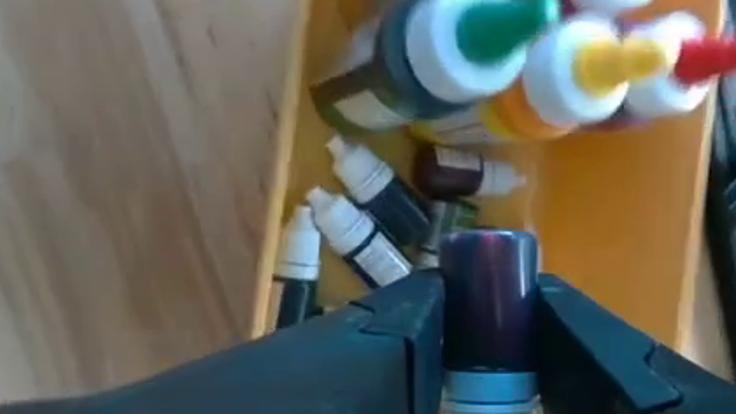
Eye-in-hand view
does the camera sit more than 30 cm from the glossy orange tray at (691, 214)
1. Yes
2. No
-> 2
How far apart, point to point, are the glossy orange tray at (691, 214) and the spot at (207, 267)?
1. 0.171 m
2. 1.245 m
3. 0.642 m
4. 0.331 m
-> 1
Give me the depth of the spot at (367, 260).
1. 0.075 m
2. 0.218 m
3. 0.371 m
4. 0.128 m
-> 2
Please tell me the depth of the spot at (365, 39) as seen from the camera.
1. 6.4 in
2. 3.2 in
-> 1
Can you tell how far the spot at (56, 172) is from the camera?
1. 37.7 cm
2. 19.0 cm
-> 2
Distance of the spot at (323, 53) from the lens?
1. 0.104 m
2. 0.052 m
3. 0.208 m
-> 3
